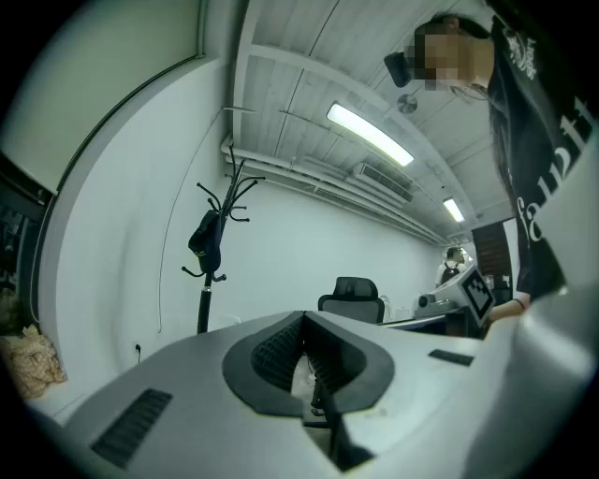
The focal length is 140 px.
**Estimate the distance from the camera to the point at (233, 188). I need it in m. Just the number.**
0.74

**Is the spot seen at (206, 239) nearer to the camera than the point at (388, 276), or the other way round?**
spot seen at (206, 239)

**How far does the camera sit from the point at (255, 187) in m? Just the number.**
2.06

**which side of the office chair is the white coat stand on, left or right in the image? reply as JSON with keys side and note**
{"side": "left", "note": "the coat stand is black, not white"}

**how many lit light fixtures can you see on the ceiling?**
There are two lit fixtures on the ceiling.

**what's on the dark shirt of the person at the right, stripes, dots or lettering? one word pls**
Lettering

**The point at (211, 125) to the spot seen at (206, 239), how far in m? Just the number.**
1.42

